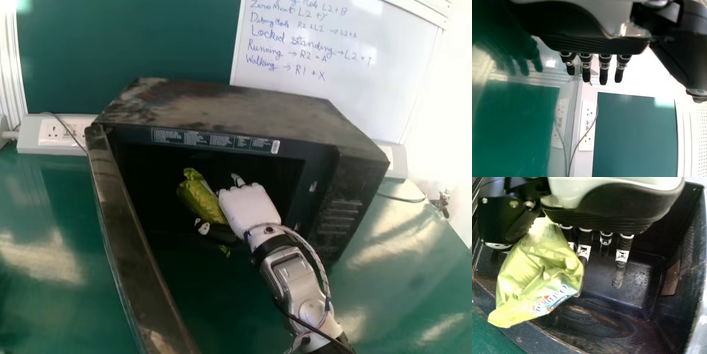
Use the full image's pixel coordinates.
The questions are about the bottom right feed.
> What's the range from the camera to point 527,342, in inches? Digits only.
4.5
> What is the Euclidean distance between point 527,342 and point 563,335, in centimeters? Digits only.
4.1
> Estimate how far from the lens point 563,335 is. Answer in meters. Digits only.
0.122
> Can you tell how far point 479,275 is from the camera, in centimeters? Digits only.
18.4
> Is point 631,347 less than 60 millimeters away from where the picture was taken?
No
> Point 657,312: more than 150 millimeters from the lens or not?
Yes
